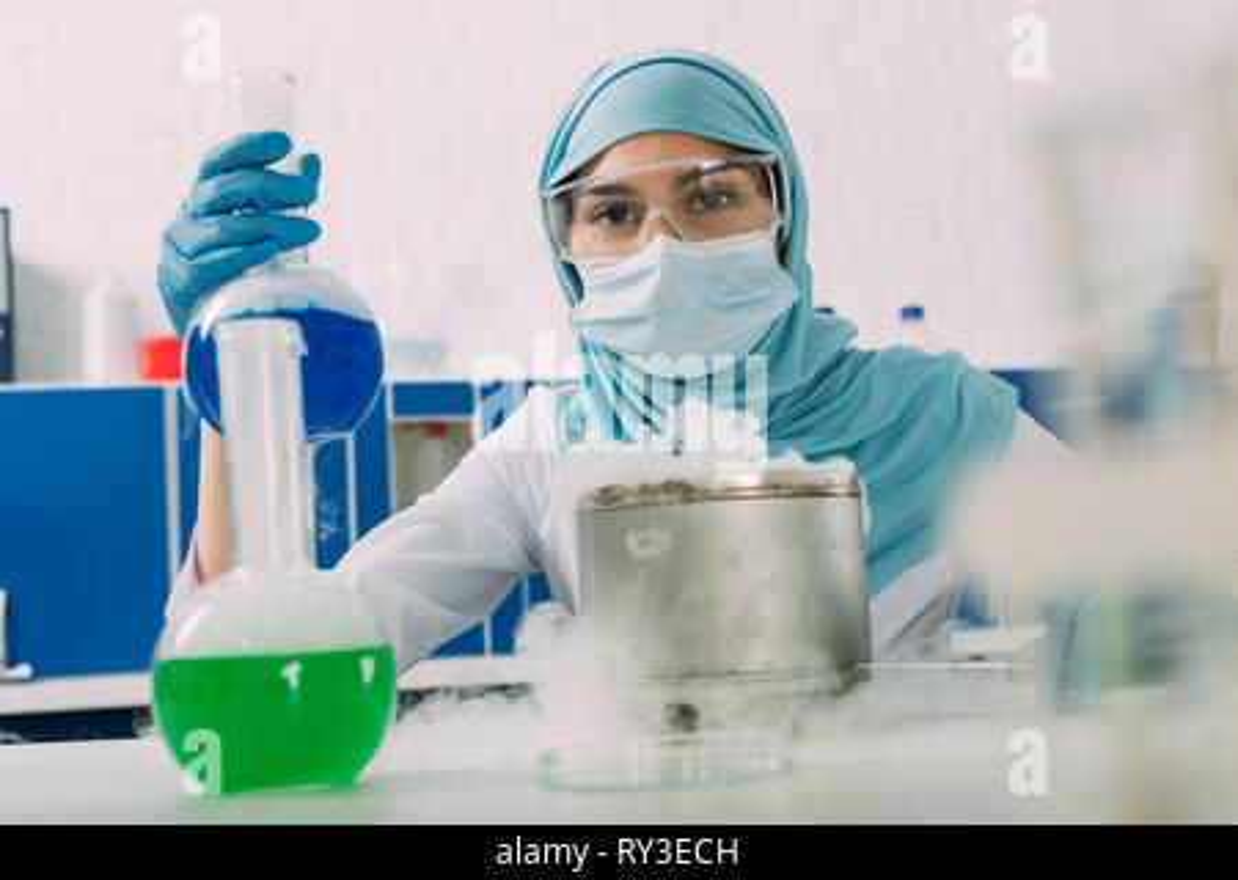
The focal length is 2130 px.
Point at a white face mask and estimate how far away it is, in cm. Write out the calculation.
Pixel: (686, 301)
Edges: (573, 317), (796, 287)
Size in pixels = √((796 − 573)² + (317 − 287)²) = 225 px
Real size ≈ 14.8 cm
Depth = focal length × real size ÷ size in pixels = 2130 × 14.8 ÷ 225 = 140.1 cm
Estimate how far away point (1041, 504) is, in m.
0.591
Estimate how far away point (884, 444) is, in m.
1.461
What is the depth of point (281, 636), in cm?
71.9
